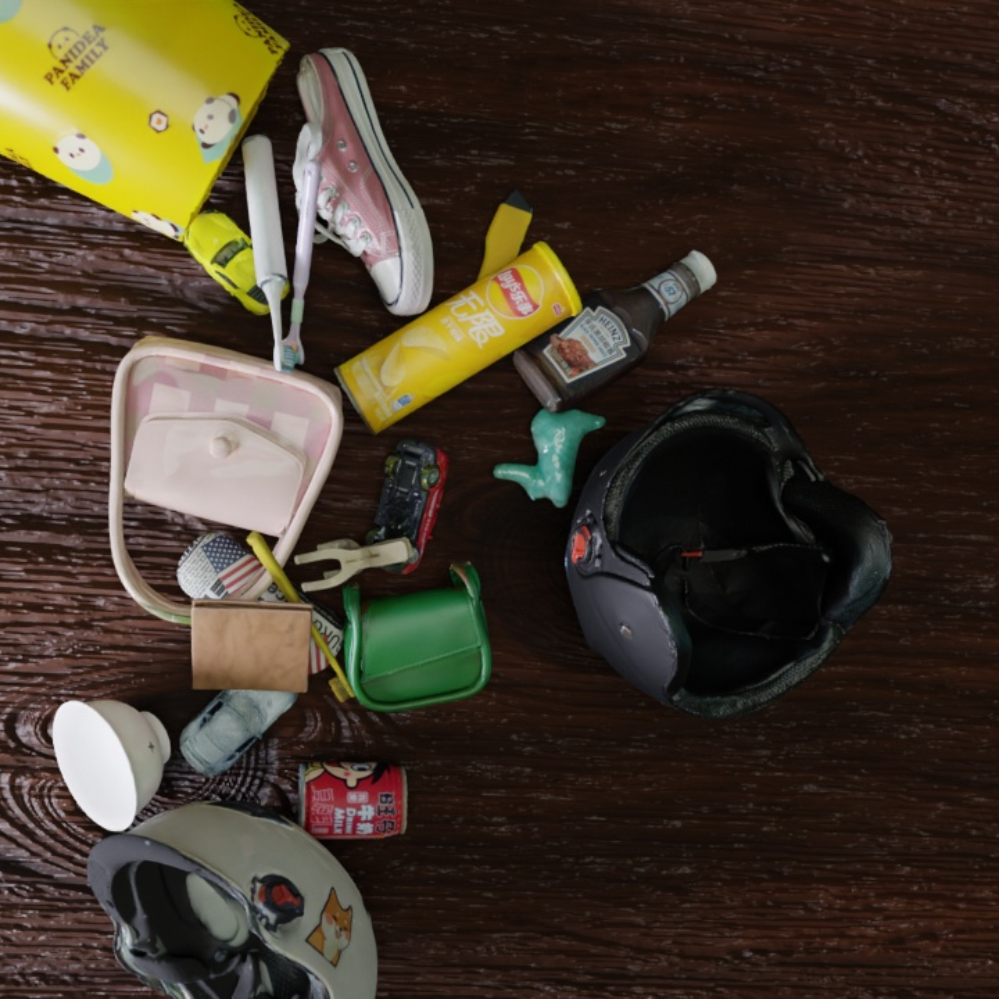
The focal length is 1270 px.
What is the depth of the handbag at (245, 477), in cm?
108.3
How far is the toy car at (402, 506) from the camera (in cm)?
112.9
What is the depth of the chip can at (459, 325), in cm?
110.4
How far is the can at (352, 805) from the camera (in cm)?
113.2
